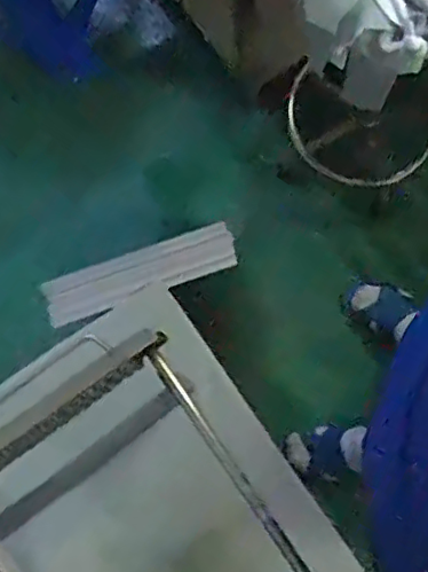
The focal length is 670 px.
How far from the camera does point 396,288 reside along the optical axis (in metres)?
1.337

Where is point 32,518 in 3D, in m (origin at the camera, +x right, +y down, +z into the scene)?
(-0.223, 0.287, 0.876)

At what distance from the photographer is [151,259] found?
1.031 meters

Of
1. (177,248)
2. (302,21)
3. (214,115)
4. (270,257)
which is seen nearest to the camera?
(302,21)

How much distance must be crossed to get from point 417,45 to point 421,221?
51.7cm

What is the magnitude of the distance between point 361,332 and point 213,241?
0.527 metres

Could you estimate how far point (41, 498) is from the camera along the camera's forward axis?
2.881 feet

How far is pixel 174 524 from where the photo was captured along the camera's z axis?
896 millimetres

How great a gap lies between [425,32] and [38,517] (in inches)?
30.06

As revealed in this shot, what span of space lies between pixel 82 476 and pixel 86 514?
0.048 metres

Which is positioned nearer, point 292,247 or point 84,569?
point 84,569

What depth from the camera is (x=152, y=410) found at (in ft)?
2.913

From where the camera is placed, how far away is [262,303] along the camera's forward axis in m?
1.420

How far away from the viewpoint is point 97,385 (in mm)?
666

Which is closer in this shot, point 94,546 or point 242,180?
point 94,546

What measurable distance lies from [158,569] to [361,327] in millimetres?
695

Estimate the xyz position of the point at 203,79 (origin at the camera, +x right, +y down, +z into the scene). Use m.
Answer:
(-0.020, -0.382, 1.234)

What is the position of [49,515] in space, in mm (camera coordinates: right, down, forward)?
(-203, 285, 880)

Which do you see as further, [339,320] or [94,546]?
[339,320]

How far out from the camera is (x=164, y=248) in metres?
1.025

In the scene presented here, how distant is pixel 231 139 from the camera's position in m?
1.283

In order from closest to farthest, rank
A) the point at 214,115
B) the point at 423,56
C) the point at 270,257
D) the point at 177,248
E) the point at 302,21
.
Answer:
the point at 423,56 → the point at 302,21 → the point at 177,248 → the point at 214,115 → the point at 270,257

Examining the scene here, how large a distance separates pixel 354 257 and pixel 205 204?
1.098 ft
